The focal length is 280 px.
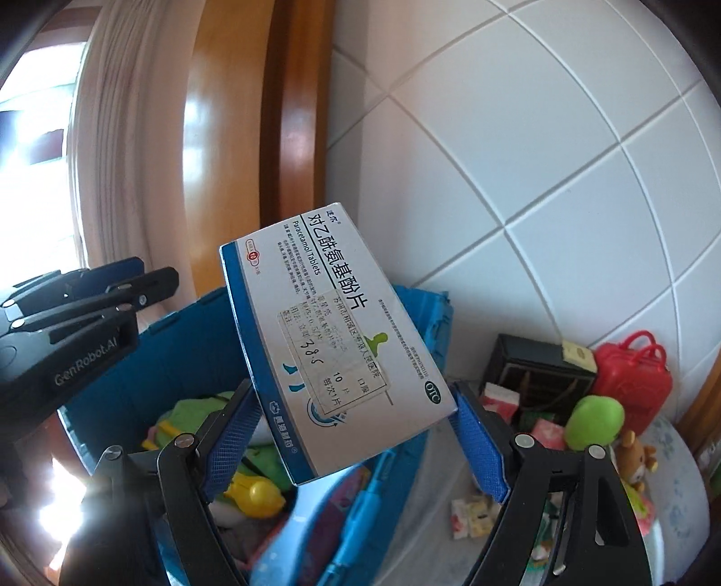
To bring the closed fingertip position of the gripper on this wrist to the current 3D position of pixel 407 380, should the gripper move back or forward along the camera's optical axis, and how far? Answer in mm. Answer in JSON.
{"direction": "back", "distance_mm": 27}

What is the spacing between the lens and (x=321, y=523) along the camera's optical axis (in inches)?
8.77

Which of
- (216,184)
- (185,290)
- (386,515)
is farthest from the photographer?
(185,290)

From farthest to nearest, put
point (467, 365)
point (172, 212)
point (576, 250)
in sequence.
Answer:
point (172, 212) > point (467, 365) > point (576, 250)

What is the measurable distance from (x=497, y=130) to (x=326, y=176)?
0.434 m

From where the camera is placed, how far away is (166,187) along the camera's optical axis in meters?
0.892

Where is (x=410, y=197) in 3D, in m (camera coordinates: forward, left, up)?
(0.605, -0.129, 0.259)

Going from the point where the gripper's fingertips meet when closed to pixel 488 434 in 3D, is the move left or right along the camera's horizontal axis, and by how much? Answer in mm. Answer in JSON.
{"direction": "right", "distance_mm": 40}

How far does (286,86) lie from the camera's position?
0.476 meters

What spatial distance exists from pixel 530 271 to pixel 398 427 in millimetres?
632

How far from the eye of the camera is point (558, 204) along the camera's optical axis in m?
0.476

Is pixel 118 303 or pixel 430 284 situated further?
pixel 430 284

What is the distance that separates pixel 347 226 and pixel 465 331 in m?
0.635

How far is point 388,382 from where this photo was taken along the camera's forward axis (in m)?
0.102

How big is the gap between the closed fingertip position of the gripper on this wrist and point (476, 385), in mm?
694

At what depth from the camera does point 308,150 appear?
531 mm

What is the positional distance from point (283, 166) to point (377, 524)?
0.658 meters

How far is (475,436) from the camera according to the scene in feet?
0.263

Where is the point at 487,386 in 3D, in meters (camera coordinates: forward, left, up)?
(0.546, -0.291, -0.174)

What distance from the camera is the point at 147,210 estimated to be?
984mm

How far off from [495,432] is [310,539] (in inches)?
9.46

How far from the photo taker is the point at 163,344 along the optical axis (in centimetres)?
36.0

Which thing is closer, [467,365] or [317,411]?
[317,411]

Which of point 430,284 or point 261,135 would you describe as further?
point 430,284

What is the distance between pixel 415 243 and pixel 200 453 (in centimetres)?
64.5

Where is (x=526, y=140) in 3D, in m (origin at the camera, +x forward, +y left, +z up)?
(0.446, -0.381, 0.372)

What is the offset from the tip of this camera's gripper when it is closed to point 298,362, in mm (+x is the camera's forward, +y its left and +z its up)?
(-24, 23, 16)
